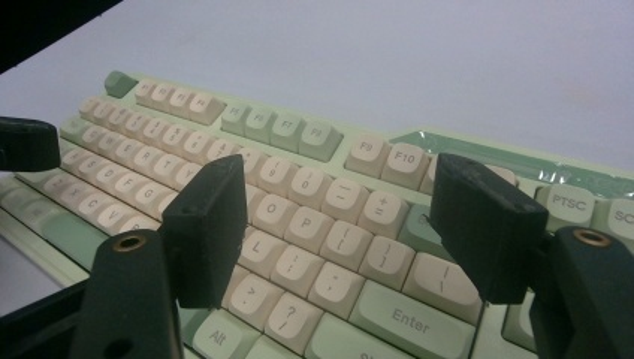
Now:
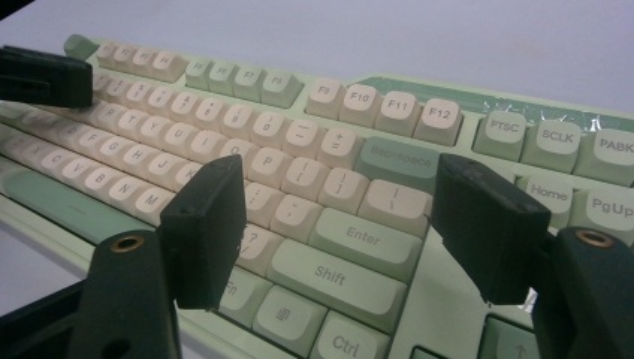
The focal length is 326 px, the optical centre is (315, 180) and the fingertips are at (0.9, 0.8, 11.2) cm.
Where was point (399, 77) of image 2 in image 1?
[446, 132]
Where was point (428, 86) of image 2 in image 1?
[478, 145]
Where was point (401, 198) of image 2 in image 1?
[452, 279]
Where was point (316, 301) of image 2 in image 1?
out of view
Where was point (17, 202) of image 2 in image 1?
[55, 247]
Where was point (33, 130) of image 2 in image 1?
[73, 170]
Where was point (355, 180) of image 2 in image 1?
[400, 252]
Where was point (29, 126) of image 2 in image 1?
[68, 165]
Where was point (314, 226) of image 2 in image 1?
[356, 301]
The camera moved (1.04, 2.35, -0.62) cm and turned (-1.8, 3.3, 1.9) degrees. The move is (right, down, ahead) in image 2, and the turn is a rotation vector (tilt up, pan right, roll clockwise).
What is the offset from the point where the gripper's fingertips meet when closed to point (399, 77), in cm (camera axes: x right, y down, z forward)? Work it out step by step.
Match in image 1: (446, 132)
Lens distortion: small
With the camera's turn undone = (446, 132) rotated by (1.8, -3.3, -1.9) degrees = (423, 119)
Shift in y = 119 - 77 = 42 px
Pixels from centre = 119 - 180 = -61 px
Depth = (focal length * move down - pixels from centre * move ahead) / shift = (326 * 2.35 - (-61) * (-0.62)) / 42 = (766.1 - 37.82) / 42 = 728.28 / 42 = 17.3 cm
Right of the camera = (x - centre x) * depth / focal length = (399 - 315) * 17.3 / 326 = 4.5 cm
Down from the camera = (y - centre y) * depth / focal length = (77 - 180) * 17.3 / 326 = -5.5 cm
From the fingertips = (right, down, depth) - fingertips = (4.5, -5.5, 17.3) - (0.9, 0.8, 11.2) = (3.6, -6.3, 6.1) cm
Would closing now pinch that exact spot? no
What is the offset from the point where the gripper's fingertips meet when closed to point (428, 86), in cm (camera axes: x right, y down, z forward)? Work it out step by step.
Match in image 1: (478, 145)
Lens distortion: small
With the camera's turn undone = (478, 145) rotated by (1.8, -3.3, -1.9) degrees = (454, 131)
Shift in y = 131 - 86 = 45 px
Pixels from centre = 131 - 180 = -49 px
Depth = (focal length * move down - pixels from centre * move ahead) / shift = (326 * 2.35 - (-49) * (-0.62)) / 45 = (766.1 - 30.38) / 45 = 735.72 / 45 = 16.3 cm
Right of the camera = (x - centre x) * depth / focal length = (428 - 315) * 16.3 / 326 = 5.7 cm
Down from the camera = (y - centre y) * depth / focal length = (86 - 180) * 16.3 / 326 = -4.7 cm
From the fingertips = (right, down, depth) - fingertips = (5.7, -4.7, 16.3) - (0.9, 0.8, 11.2) = (4.8, -5.5, 5.1) cm
Would closing now pinch that exact spot? no
